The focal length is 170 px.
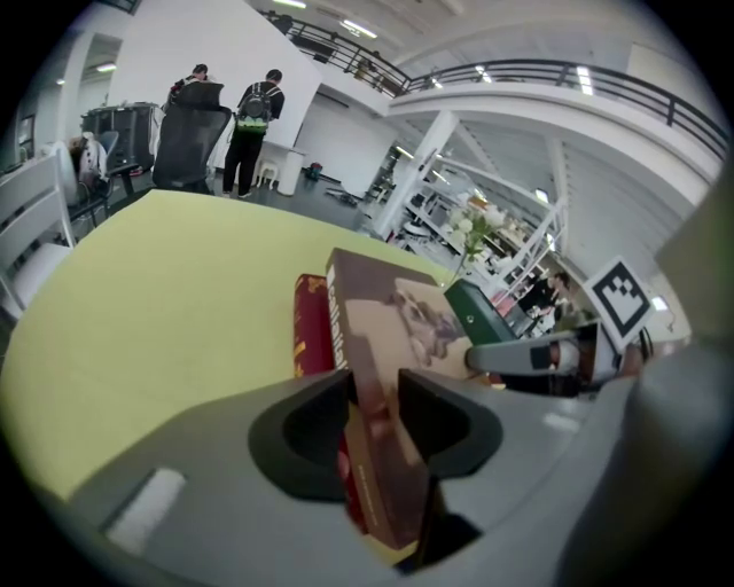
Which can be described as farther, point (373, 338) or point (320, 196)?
point (320, 196)

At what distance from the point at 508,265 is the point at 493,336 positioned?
1351 millimetres

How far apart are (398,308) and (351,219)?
3.13 metres

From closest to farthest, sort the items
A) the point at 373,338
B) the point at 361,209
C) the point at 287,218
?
1. the point at 373,338
2. the point at 287,218
3. the point at 361,209

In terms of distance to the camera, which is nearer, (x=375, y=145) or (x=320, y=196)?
(x=320, y=196)

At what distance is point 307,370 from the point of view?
139 mm

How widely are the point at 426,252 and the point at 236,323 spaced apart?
7.878ft

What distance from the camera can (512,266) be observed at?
4.115ft

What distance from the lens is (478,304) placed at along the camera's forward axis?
41.5 cm

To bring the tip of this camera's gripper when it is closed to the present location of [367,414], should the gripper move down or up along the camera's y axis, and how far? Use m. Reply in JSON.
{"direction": "down", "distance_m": 0.041}

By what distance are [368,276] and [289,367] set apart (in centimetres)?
13.9

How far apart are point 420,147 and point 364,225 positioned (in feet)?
5.38

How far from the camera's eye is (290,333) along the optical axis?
0.691 feet

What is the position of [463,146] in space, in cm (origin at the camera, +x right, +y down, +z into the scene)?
(205.7, -296.8, 281.0)

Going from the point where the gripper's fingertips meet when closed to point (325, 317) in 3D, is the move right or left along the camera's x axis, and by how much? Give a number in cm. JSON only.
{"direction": "left", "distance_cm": 5.7}

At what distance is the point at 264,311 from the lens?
0.21 metres

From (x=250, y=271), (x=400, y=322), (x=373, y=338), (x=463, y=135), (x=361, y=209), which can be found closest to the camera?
(x=373, y=338)

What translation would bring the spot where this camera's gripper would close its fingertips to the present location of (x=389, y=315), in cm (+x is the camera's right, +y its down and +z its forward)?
(1.2, -2.4, 4.6)

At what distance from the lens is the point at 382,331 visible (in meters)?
0.14

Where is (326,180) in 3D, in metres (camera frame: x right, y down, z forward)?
(-1.313, -3.283, 4.882)

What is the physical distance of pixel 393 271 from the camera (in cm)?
21.0

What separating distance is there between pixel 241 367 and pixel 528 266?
2284 millimetres

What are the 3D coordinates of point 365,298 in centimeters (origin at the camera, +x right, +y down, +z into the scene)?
(-0.2, 1.3, 15.8)

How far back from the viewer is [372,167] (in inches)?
204.55

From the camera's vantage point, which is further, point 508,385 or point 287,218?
point 287,218

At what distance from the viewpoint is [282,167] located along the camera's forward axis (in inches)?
88.76

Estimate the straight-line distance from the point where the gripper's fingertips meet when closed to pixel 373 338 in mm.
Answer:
24
